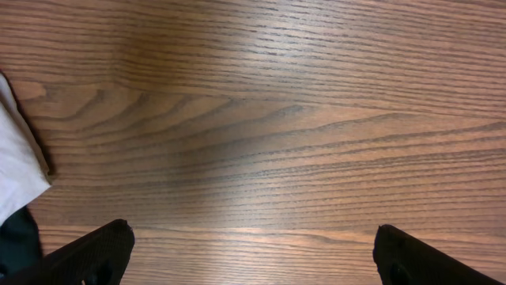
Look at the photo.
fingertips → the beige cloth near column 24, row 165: 18.2 centimetres
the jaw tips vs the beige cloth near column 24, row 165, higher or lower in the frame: lower
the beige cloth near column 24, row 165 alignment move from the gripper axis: left by 16.1 centimetres, then down by 2.1 centimetres
